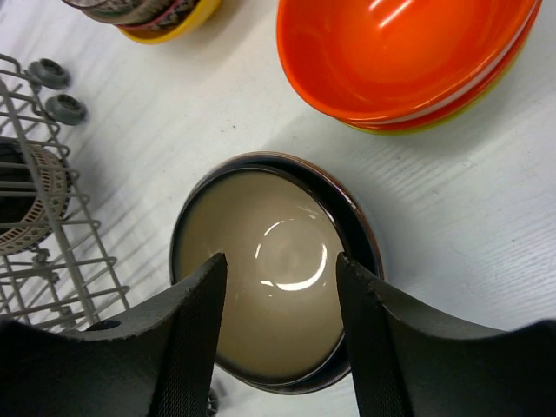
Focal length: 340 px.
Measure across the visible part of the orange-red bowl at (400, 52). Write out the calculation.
True size ≈ 9.7 cm
Edges: (281, 66), (507, 66)
Size in the image = 507 − 281 = 226 px
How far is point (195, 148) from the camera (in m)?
0.301
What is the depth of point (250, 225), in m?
0.240
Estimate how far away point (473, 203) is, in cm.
20.1
